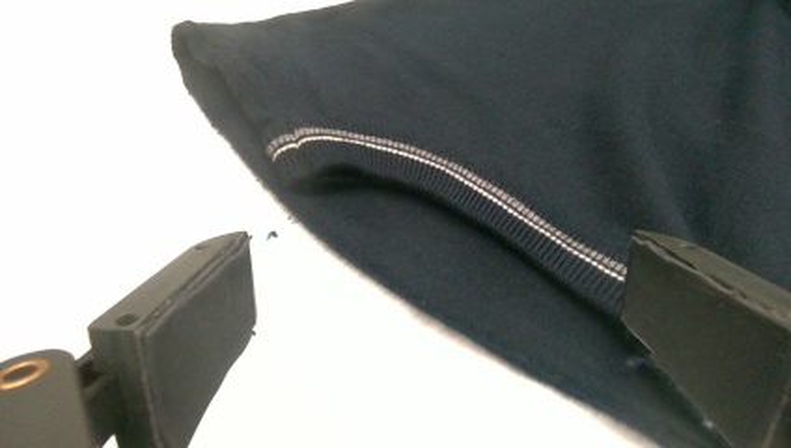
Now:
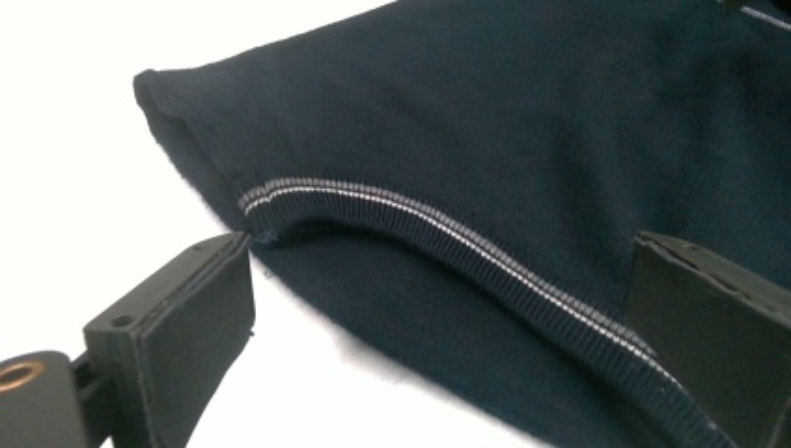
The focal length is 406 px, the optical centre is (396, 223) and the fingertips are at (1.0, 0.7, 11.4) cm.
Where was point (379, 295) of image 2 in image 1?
[403, 244]
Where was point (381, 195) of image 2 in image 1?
[408, 150]
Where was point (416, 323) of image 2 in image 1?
[440, 273]
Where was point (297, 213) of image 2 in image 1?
[325, 160]
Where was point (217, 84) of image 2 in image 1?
[252, 39]
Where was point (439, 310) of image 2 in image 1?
[463, 263]
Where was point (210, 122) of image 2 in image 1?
[243, 71]
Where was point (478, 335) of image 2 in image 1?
[503, 288]
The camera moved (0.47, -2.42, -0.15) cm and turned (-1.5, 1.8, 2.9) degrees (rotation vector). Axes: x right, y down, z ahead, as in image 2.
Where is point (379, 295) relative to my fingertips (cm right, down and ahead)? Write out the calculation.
In image 1: (403, 244)
Lens distortion: small
Without the rotation = (403, 244) rotated by (1.5, -1.8, -2.9) degrees = (391, 233)
Parallax in y = 233 - 295 = -62 px
Pixels from centre = 233 - 223 = 10 px
Depth = (focal length * move down - pixels from centre * move ahead) / parallax = (406 * (-2.42) - 10 * (-0.15)) / (-62) = (-982.52 - (-1.5)) / (-62) = -981.02 / (-62) = 15.8 cm
Right of the camera = (x - centre x) * depth / focal length = (379 - 396) * 15.8 / 406 = -0.7 cm
Down from the camera = (y - centre y) * depth / focal length = (295 - 223) * 15.8 / 406 = 2.8 cm
From the fingertips = (right, down, depth) - fingertips = (-0.7, 2.8, 15.8) - (1.0, 0.7, 11.4) = (-1.7, 2.1, 4.4) cm
Would closing now pinch that exact spot? no
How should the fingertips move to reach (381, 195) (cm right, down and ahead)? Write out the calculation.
In image 1: (408, 150)
Lens distortion: small
Without the rotation = (408, 150) rotated by (1.5, -1.8, -2.9) degrees = (391, 139)
Parallax in y = 139 - 195 = -56 px
Pixels from centre = 139 - 223 = -84 px
Depth = (focal length * move down - pixels from centre * move ahead) / parallax = (406 * (-2.42) - (-84) * (-0.15)) / (-56) = (-982.52 - 12.6) / (-56) = -995.12 / (-56) = 17.8 cm
Right of the camera = (x - centre x) * depth / focal length = (381 - 396) * 17.8 / 406 = -0.7 cm
Down from the camera = (y - centre y) * depth / focal length = (195 - 223) * 17.8 / 406 = -1.2 cm
From the fingertips = (right, down, depth) - fingertips = (-0.7, -1.2, 17.8) - (1.0, 0.7, 11.4) = (-1.7, -1.9, 6.4) cm
Would closing now pinch that exact spot? no
